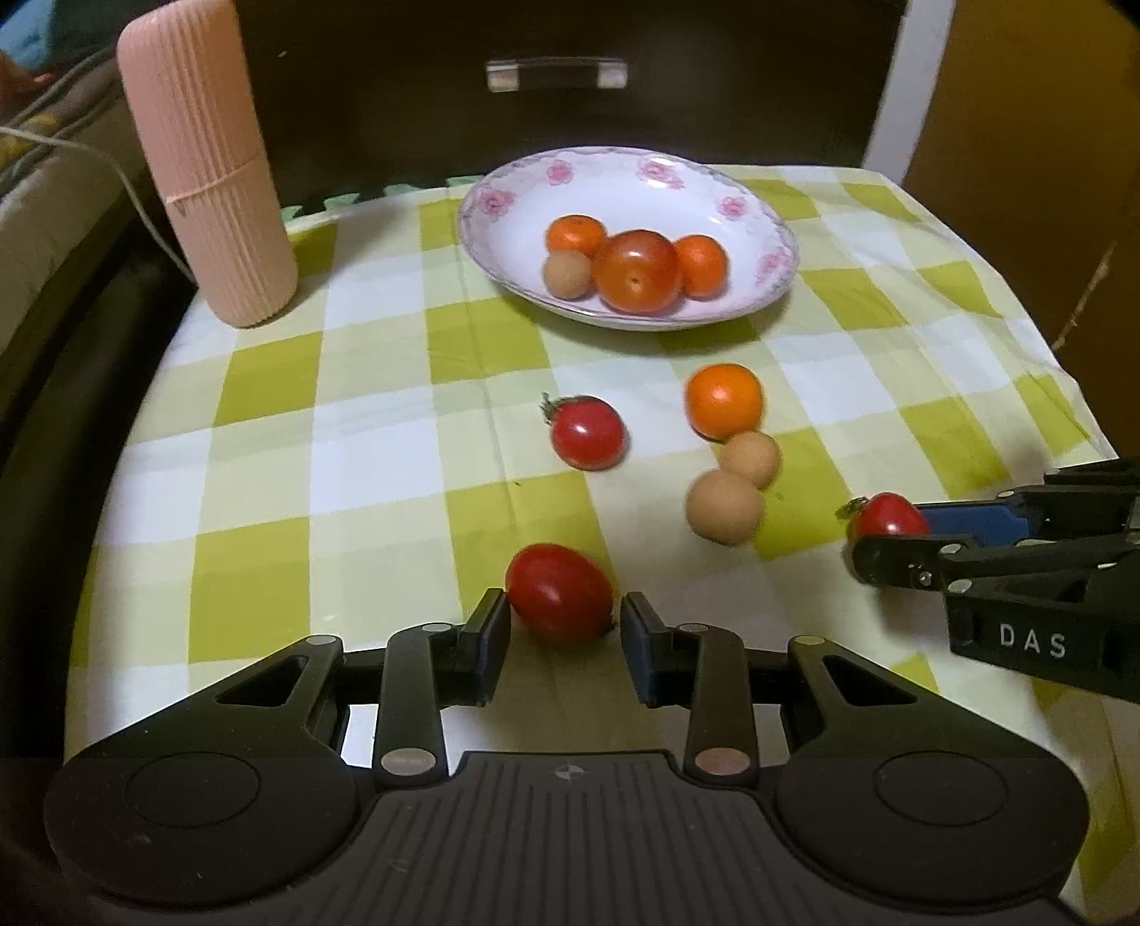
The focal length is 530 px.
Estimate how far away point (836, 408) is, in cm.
23.7
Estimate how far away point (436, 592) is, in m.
0.18
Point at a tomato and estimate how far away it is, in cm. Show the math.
Location: (560, 593)
Opposite edges: (524, 547), (597, 639)
Size in pixels = sqrt((597 - 524)**2 + (639 - 547)**2) = 117 px
True size ~ 3.5 cm
Depth = focal length * true size / size in pixels = 530 * 3.5 / 117 = 15.9 cm
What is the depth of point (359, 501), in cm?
20.1
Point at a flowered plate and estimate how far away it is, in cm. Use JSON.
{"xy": [499, 193], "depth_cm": 28.3}
